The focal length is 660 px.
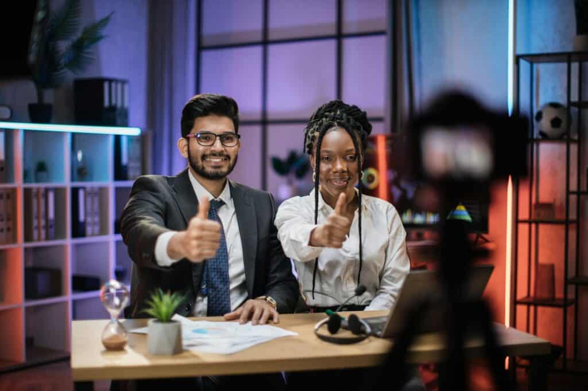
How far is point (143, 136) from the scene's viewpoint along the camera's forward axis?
16.1ft

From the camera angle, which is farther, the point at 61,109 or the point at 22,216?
the point at 61,109

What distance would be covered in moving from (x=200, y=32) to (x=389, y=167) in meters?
3.05

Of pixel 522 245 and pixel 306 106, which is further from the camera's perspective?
pixel 306 106

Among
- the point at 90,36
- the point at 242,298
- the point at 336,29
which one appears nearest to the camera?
the point at 242,298

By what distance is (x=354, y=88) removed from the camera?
5547 mm

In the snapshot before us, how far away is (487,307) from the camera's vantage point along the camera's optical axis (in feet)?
2.17

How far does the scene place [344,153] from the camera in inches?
85.3

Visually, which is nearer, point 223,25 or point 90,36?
point 90,36

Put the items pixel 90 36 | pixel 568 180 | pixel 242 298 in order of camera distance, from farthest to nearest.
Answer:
pixel 90 36, pixel 568 180, pixel 242 298

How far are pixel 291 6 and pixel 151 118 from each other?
1596 millimetres

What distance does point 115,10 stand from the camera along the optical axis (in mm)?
5457

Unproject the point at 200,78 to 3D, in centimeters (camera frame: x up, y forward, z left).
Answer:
(111, 623, 89)

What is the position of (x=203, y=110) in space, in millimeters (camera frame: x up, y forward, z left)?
(288, 2223, 305)

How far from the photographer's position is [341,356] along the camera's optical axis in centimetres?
153

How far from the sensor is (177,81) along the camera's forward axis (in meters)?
5.74

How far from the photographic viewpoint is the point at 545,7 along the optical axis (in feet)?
13.3

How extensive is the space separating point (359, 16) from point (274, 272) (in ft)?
12.4

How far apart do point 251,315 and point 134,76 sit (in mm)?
4199

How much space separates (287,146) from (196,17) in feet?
5.01

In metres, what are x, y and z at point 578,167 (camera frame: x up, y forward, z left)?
(0.16, 3.70, -1.60)

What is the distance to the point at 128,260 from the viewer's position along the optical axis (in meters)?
5.00

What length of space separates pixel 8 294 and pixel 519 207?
10.5ft
